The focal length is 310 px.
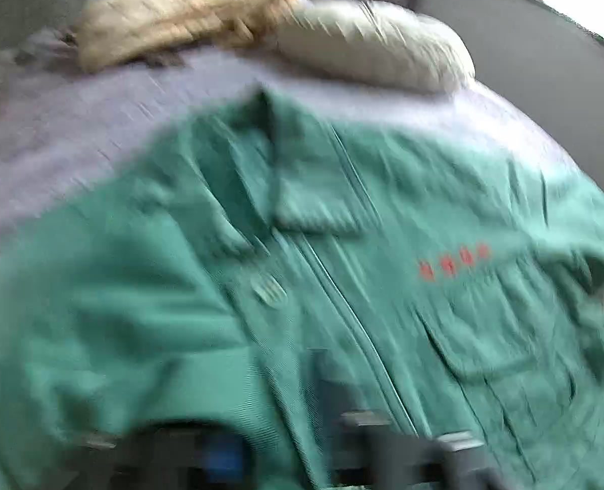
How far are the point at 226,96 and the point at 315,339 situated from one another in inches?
13.90

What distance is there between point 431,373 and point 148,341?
0.161 meters

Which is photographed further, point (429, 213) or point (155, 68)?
point (155, 68)

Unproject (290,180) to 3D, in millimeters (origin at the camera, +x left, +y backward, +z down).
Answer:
(8, -240, -51)

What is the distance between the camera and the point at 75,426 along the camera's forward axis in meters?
0.109

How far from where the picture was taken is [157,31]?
48.8 cm

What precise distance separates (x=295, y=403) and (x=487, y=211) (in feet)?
0.781

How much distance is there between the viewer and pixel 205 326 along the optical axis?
0.156 meters

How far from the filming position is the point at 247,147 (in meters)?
0.262

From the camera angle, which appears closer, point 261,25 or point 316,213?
point 316,213

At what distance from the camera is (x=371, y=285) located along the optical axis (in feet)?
0.635

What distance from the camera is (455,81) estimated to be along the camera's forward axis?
0.451 metres

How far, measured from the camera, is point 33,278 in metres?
0.154

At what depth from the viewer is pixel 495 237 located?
0.235 metres

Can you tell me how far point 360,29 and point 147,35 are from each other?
0.429m

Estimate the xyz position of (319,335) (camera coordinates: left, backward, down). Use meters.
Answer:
(-0.010, -0.168, 0.050)

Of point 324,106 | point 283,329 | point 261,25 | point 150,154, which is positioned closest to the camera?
point 283,329

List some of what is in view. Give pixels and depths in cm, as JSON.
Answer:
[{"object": "beige crumpled cloth", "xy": [184, 17], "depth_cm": 50.0}, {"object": "lilac bed sheet", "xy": [22, 162], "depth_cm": 26.5}, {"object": "pale pillow", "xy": [375, 47], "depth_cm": 40.2}, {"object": "large green button shirt", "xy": [224, 318], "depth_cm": 16.4}]
